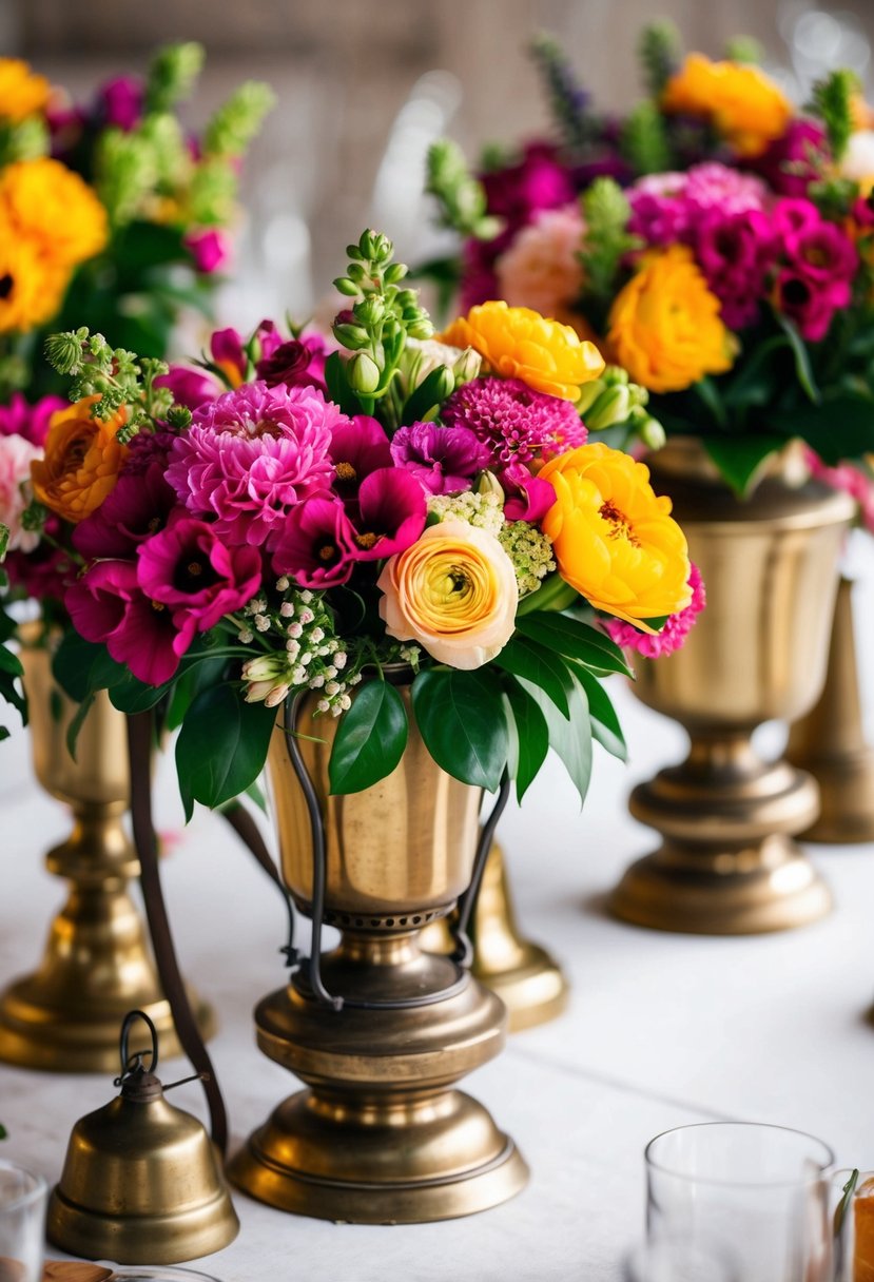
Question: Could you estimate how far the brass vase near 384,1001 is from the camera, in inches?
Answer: Approximately 46.2 inches

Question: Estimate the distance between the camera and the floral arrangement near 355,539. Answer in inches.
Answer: Approximately 42.7 inches

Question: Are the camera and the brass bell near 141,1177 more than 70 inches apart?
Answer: Nope

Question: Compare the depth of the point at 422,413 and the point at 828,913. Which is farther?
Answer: The point at 828,913

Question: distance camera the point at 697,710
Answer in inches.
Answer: Approximately 60.4 inches

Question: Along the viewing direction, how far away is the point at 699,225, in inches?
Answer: Approximately 57.7 inches

